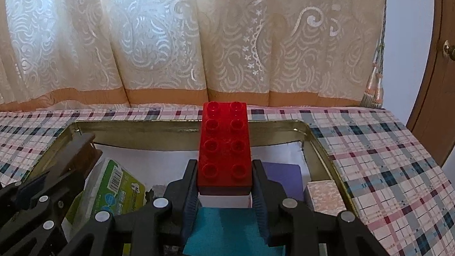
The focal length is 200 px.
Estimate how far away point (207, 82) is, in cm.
31.4
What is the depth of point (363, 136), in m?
0.257
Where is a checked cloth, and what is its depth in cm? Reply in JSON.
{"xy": [381, 166], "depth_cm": 19.8}
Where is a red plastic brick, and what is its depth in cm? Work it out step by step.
Location: (225, 146)
Edges: (199, 148), (250, 148)
Span in pixels = 250 − 199 = 51 px
Physical span ≈ 3.0 cm
Distance = focal length × physical span ÷ span in pixels = 200 × 3.0 ÷ 51 = 11.8 cm
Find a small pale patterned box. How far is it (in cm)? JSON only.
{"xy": [323, 197], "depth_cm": 12.4}
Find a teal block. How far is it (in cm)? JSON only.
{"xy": [230, 239], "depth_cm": 9.9}
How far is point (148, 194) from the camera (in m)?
0.149
